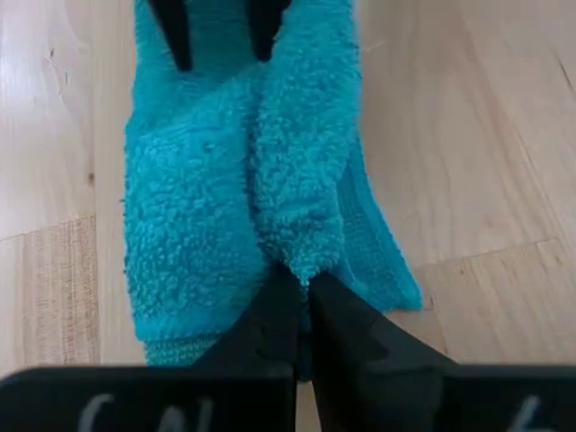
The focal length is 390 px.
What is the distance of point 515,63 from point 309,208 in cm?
7.9

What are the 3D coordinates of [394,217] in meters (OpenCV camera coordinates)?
(0.030, 0.001, 0.112)

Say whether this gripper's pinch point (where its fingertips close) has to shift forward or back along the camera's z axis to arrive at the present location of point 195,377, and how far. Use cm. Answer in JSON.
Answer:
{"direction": "back", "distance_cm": 7.7}

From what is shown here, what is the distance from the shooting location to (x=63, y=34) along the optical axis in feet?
0.52

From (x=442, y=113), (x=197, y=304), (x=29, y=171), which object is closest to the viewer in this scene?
(x=197, y=304)

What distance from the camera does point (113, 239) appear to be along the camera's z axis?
12.8 centimetres

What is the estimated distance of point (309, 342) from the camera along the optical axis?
0.305 ft

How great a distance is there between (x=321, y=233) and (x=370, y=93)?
0.05m

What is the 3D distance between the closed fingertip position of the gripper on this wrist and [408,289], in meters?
0.03

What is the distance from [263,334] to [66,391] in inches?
1.40

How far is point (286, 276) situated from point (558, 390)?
0.203 ft

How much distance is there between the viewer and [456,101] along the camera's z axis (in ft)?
0.39

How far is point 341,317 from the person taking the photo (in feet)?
0.24

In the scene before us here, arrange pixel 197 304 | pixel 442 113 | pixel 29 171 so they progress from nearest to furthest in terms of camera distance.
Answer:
pixel 197 304 < pixel 442 113 < pixel 29 171

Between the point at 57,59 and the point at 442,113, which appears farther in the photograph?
the point at 57,59

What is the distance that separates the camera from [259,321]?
6.9cm

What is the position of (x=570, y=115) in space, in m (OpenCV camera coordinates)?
(0.078, -0.028, 0.110)

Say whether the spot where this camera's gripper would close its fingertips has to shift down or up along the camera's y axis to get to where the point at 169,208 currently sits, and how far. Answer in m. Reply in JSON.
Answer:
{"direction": "up", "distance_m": 0.021}

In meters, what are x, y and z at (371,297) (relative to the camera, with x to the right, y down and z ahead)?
(0.022, 0.021, 0.104)

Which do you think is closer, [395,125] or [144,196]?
[144,196]

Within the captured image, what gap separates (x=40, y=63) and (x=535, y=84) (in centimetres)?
18.2

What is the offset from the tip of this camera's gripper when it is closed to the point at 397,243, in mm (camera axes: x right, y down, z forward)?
(25, -11, 1)

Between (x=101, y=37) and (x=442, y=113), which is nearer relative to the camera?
(x=442, y=113)

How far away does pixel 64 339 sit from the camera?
0.12m

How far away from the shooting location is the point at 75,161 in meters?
0.14

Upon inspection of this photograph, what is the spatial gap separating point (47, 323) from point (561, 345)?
0.489ft

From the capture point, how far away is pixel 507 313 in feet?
0.33
